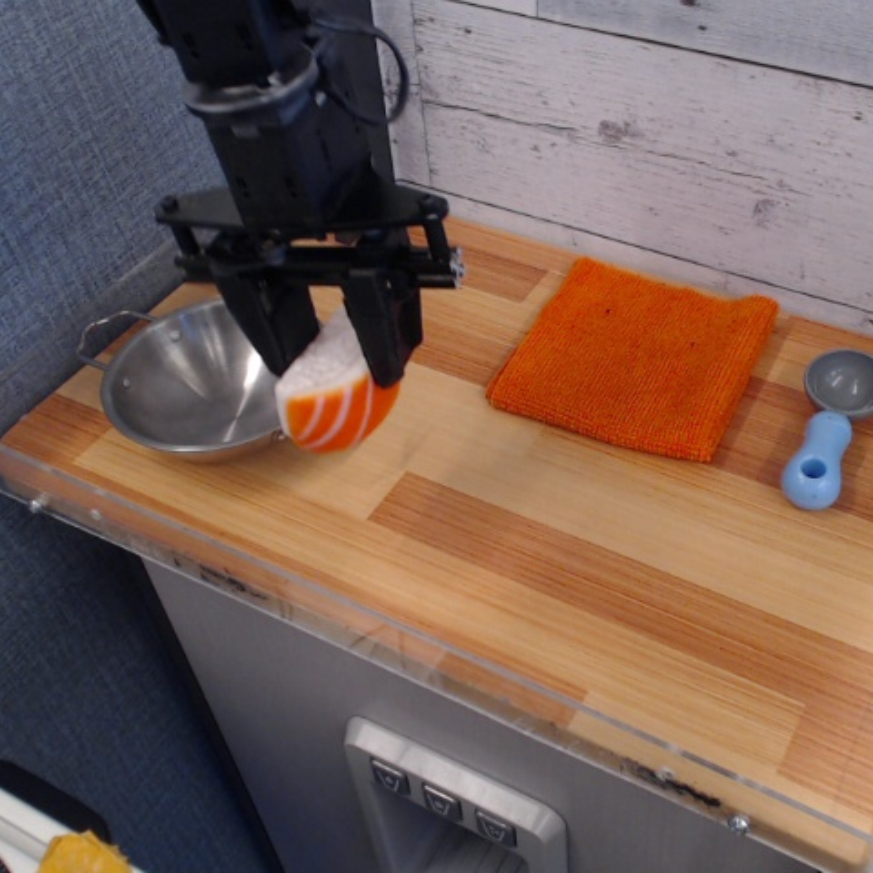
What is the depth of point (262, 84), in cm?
31.3
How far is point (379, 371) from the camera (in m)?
0.378
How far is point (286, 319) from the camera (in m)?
0.386
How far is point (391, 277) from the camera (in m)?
0.353
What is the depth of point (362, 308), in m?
0.357
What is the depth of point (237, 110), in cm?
31.0
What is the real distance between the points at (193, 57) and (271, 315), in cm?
9.4
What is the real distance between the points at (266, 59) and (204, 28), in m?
0.018
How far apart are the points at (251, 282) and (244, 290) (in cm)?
0.4
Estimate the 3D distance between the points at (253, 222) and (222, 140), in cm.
2.8
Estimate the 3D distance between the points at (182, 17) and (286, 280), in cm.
9.3
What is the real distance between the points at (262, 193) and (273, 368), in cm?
7.2
